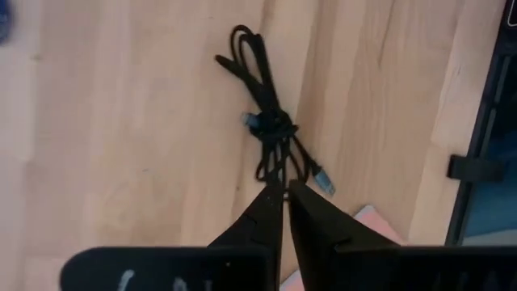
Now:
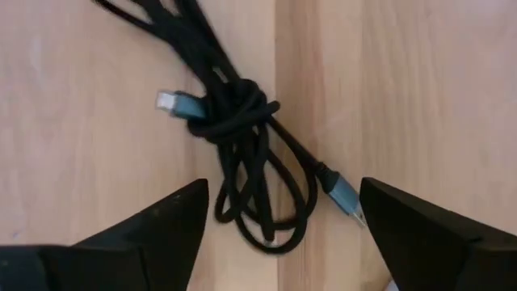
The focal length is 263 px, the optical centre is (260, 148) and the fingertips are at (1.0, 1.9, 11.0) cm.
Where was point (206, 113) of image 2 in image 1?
[259, 125]
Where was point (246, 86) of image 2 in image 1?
[283, 116]
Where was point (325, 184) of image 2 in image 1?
[313, 171]
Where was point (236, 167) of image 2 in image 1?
[269, 154]
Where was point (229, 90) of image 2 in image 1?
[273, 113]
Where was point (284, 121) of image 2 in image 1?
[299, 136]
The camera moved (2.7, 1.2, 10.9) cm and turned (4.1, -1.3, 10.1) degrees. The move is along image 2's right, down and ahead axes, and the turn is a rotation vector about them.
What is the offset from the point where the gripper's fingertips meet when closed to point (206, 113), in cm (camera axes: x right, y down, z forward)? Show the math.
Match in image 1: (259, 125)
Lens distortion: small
Without the rotation = (259, 125) rotated by (-4.1, 1.3, -10.1) degrees = (263, 144)
Shift in x = 263 - 206 = 57 px
Pixels from centre = 263 - 260 = 3 px
Depth = (focal length * move right - pixels from centre * move ahead) / shift = (263 * 2.7 - 3 * 10.9) / 57 = (710.1 - 32.7) / 57 = 677.4 / 57 = 11.9 cm
Right of the camera = (x - centre x) * depth / focal length = (206 - 260) * 11.9 / 263 = -2.4 cm
Down from the camera = (y - centre y) * depth / focal length = (113 - 148) * 11.9 / 263 = -1.6 cm
Offset = (right, down, depth) - fingertips = (-2.4, -1.6, 11.9) - (1.0, 1.9, 11.0) = (-3.4, -3.5, 0.9) cm
Between the fingers? no
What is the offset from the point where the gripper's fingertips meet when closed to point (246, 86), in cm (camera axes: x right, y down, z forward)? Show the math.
Match in image 1: (283, 116)
Lens distortion: small
Without the rotation = (283, 116) rotated by (-4.1, 1.3, -10.1) degrees = (285, 131)
Shift in y = 131 - 86 = 45 px
Pixels from centre = 131 - 148 = -17 px
Depth = (focal length * move down - pixels from centre * move ahead) / shift = (263 * 1.2 - (-17) * 10.9) / 45 = (315.6 - (-185.3)) / 45 = 500.9 / 45 = 11.1 cm
Right of the camera = (x - centre x) * depth / focal length = (246 - 260) * 11.1 / 263 = -0.6 cm
Down from the camera = (y - centre y) * depth / focal length = (86 - 148) * 11.1 / 263 = -2.6 cm
Offset = (right, down, depth) - fingertips = (-0.6, -2.6, 11.1) - (1.0, 1.9, 11.0) = (-1.6, -4.5, 0.1) cm
Between the fingers? no
